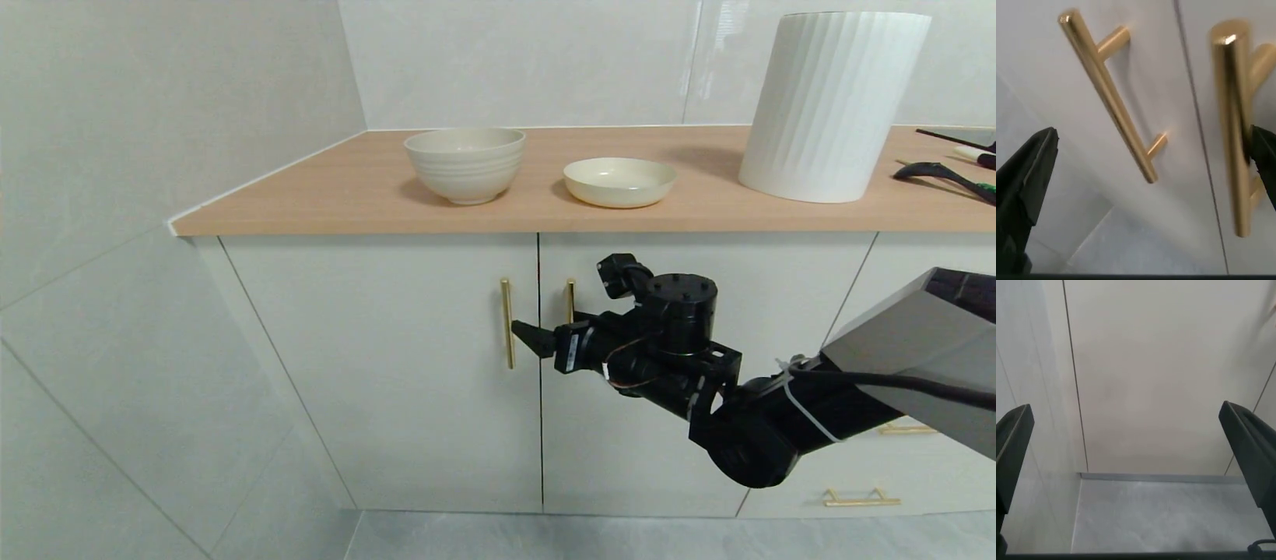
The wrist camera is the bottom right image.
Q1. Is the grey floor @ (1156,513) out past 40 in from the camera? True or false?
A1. False

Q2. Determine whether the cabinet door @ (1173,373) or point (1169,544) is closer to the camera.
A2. cabinet door @ (1173,373)

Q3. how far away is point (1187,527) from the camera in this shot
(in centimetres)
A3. 75

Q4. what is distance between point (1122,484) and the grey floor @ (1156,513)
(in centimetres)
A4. 14

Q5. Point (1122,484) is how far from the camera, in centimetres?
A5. 82

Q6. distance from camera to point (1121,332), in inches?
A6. 18

